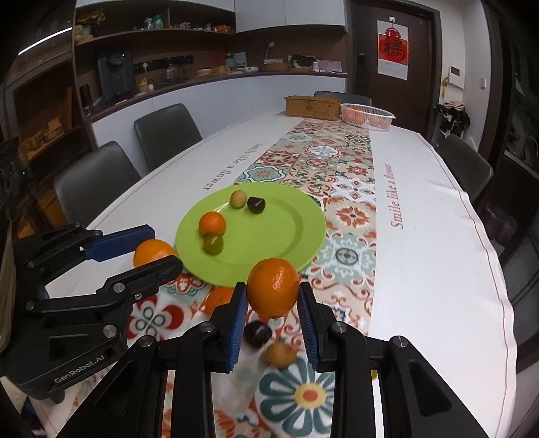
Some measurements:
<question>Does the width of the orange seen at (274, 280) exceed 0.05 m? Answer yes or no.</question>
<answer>no</answer>
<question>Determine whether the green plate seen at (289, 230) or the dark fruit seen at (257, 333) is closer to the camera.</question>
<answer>the dark fruit</answer>
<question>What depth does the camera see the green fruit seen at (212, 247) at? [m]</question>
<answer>0.265 m</answer>
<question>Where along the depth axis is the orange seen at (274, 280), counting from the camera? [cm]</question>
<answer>10.8 cm</answer>
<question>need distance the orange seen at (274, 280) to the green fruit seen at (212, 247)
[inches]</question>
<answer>6.9 in</answer>
